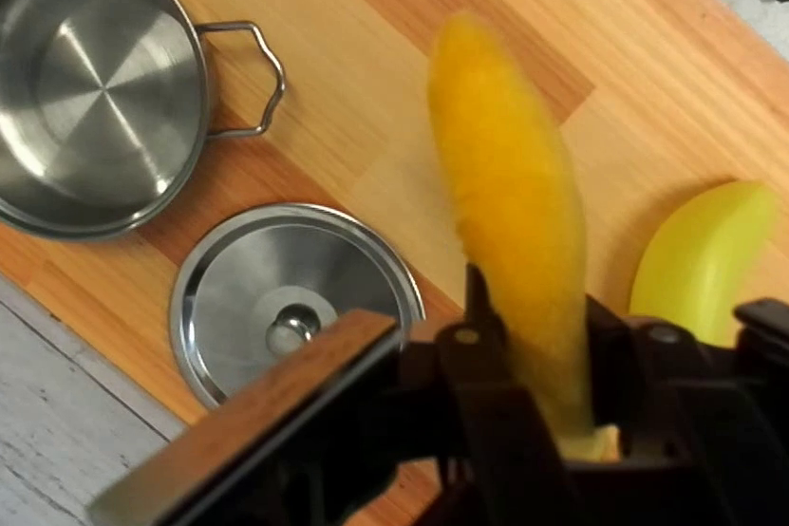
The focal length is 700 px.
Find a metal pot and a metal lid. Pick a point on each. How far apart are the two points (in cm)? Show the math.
Metal pot: pixel (63, 77), depth ≈ 24.8 cm
Metal lid: pixel (291, 265), depth ≈ 26.2 cm
Difference across the image ≈ 10.4 cm
Depth difference = 26.2 - 24.8 = 1.4 cm
Straight-line distance = sqrt(difference across the image^2 + depth difference^2) = sqrt(10.4^2 + 1.4^2) = 10.5 cm
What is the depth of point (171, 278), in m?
0.272
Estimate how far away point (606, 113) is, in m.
0.243
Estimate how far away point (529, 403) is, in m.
0.098
